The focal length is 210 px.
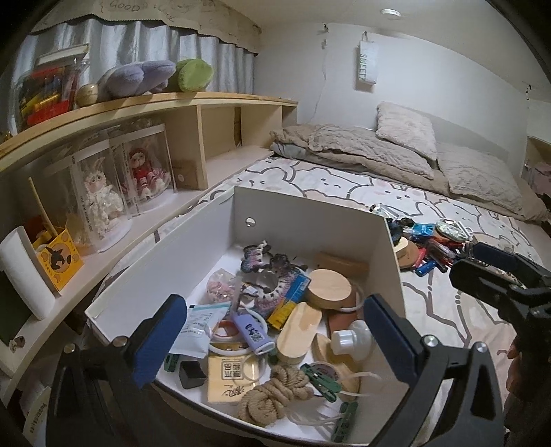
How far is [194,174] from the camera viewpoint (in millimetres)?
556

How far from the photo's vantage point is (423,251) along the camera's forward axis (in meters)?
0.413

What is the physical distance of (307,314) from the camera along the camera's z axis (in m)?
0.253

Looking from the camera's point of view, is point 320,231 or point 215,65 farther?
point 215,65

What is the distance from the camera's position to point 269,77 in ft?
3.847

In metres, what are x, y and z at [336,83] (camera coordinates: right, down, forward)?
(0.410, -0.991, 1.063)

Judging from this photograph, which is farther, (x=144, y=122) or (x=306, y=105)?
(x=306, y=105)

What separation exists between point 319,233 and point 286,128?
0.879 m

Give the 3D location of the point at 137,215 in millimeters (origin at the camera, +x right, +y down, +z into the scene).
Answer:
(-343, -51, 456)

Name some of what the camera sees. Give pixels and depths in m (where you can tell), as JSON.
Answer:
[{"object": "white bottle", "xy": [351, 338], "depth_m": 0.204}, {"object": "white open box", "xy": [310, 203], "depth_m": 0.331}, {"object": "long wooden shelf", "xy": [193, 99], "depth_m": 0.416}, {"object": "purple lighter", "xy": [253, 332], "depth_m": 0.214}, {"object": "yellow box", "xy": [59, 258]}]

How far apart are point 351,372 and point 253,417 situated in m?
0.131

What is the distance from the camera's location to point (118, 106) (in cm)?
24.5

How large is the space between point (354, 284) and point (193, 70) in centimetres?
56.7

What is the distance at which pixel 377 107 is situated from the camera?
1056 millimetres

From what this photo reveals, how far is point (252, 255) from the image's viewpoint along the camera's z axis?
1.153 ft

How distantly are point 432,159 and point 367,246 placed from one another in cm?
101.2

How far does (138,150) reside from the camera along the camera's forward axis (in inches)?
18.16

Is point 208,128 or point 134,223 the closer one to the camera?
point 134,223
